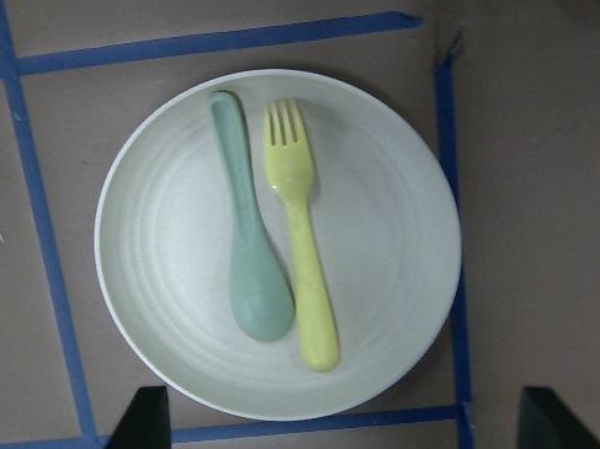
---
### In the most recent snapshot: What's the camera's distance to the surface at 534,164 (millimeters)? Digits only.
329

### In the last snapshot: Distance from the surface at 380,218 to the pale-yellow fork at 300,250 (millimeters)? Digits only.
51

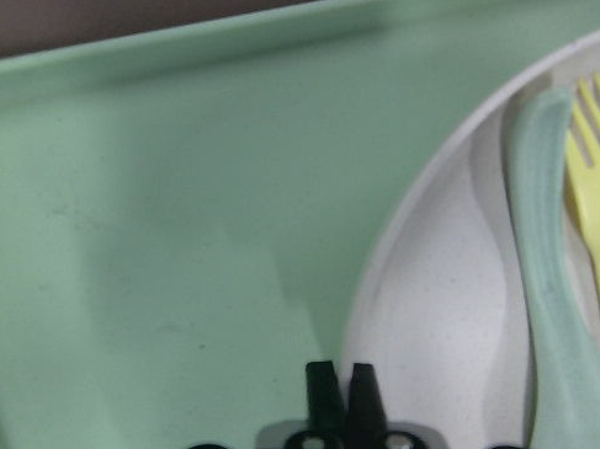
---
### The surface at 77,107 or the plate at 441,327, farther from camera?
plate at 441,327

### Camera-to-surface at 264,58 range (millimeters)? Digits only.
182

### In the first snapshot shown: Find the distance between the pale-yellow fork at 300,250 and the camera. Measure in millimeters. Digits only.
330

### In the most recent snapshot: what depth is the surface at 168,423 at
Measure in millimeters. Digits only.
188

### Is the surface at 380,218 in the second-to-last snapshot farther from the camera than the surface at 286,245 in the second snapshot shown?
yes

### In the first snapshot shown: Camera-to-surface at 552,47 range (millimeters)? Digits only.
312

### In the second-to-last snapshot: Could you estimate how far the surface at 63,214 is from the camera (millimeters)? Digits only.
339

